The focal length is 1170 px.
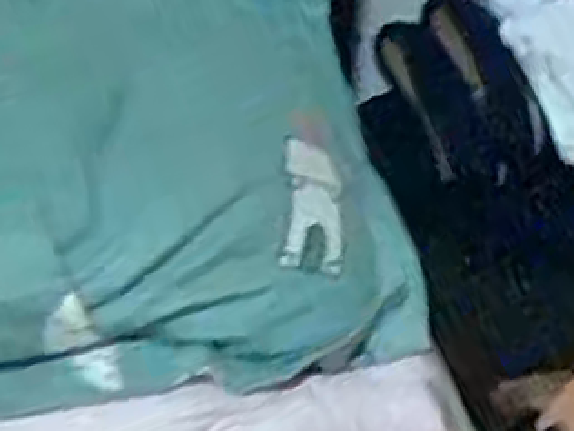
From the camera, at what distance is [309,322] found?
2.436ft

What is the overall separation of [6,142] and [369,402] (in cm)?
37.7

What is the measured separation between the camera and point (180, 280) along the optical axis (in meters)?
0.71

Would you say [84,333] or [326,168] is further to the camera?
[326,168]

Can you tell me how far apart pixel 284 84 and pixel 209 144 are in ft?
0.35

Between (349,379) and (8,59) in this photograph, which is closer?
(349,379)

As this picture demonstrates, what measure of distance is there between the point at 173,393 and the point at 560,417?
11.39 inches

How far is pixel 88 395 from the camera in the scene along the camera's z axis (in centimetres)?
71.8

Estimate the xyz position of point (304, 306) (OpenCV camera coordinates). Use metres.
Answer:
(0.011, 0.057, 0.745)

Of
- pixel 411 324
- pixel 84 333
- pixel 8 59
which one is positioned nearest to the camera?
pixel 84 333

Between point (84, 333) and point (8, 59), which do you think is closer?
point (84, 333)

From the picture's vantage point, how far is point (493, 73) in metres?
0.96

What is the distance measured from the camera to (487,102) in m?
0.95

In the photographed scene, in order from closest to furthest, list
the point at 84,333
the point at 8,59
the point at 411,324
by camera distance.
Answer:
1. the point at 84,333
2. the point at 411,324
3. the point at 8,59

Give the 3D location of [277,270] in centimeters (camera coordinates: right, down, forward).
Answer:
(-0.6, 3.4, 74.1)

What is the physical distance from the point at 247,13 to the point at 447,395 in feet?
1.46

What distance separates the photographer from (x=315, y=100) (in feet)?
3.96

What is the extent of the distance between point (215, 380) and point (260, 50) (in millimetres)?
465

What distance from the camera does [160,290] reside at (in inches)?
27.80

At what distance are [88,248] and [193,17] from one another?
0.36 metres

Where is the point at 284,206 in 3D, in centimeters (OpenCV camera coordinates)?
(-0.1, -0.6, 75.9)

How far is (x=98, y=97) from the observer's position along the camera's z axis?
0.97 metres

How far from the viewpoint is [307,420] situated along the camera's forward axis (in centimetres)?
73.0
